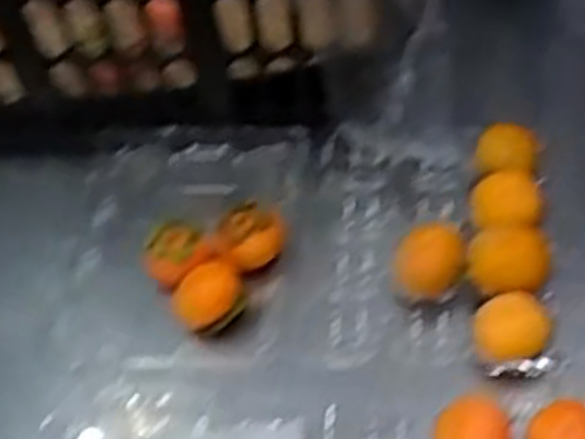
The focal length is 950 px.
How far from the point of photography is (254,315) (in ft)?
2.142

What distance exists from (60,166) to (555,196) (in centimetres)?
39.4

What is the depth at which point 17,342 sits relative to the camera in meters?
0.668

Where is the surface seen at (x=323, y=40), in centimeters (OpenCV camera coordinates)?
(2.4, -12.9, 70.7)

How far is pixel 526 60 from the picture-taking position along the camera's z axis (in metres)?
0.873

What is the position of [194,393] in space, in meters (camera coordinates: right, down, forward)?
(-0.062, 0.112, 0.612)

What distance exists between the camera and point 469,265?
63.1 cm

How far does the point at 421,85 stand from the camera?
2.172 ft

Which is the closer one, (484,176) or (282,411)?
(282,411)

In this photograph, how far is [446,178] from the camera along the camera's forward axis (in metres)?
0.704

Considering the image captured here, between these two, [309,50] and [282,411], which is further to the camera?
[309,50]

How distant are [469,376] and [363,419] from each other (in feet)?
0.240

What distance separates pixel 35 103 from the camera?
785 millimetres

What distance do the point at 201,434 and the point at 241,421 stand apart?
0.026 meters

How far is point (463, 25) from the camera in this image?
85.8 centimetres

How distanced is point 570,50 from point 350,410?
1.443 ft

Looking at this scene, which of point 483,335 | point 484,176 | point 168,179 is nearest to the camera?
point 483,335

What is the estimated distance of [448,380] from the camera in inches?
23.63

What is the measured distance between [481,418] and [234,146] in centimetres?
32.7

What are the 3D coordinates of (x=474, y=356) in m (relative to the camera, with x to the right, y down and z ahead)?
(0.117, 0.088, 0.599)

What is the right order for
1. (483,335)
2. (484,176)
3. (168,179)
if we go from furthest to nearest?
1. (168,179)
2. (484,176)
3. (483,335)

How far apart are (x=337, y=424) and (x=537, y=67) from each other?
1.458ft

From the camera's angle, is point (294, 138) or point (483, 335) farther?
point (294, 138)
